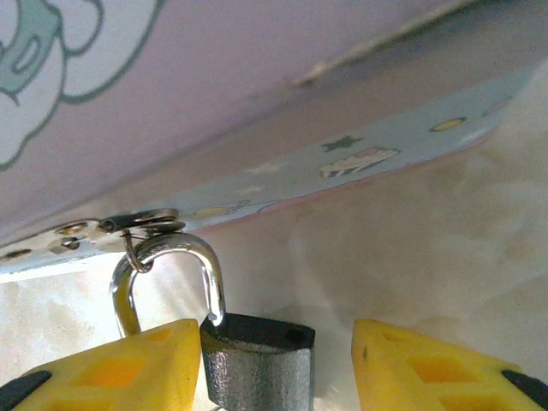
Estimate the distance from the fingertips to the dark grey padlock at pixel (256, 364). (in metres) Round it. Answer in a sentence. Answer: Measured from the fingertips, the dark grey padlock at pixel (256, 364) is 0.01 metres away.
